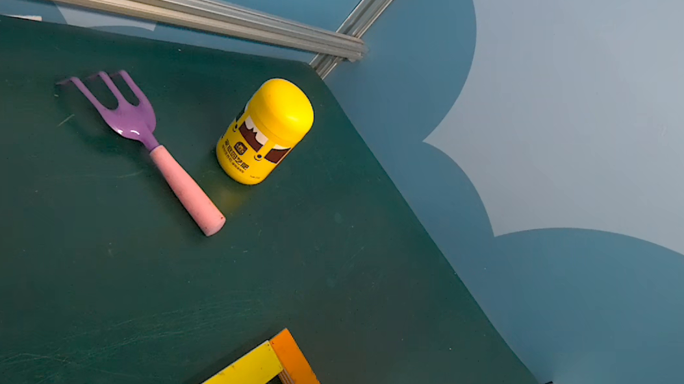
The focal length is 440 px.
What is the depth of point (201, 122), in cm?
52.7
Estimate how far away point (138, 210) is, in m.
0.401
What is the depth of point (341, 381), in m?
0.442
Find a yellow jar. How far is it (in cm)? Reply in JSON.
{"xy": [275, 119], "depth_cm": 45.8}
